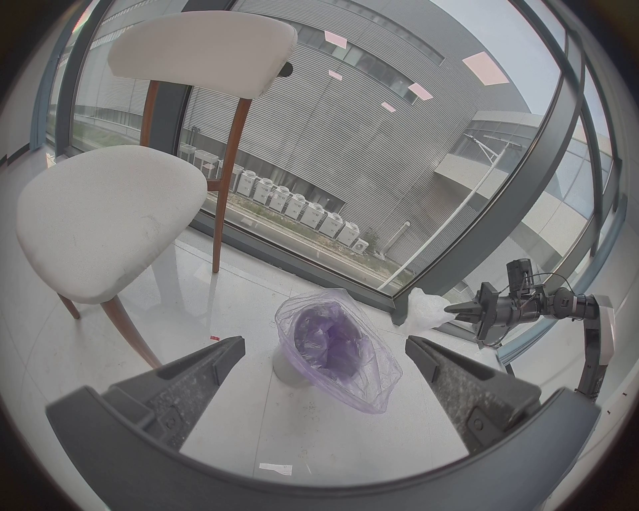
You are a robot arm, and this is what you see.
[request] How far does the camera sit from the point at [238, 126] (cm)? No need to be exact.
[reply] 30cm
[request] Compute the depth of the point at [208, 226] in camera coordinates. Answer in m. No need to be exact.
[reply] 0.71m
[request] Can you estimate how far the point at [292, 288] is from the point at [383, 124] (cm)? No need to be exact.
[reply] 76cm
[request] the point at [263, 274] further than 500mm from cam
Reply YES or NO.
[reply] YES
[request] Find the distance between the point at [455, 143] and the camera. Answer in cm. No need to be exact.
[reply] 49cm
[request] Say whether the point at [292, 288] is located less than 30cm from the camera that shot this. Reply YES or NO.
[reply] NO
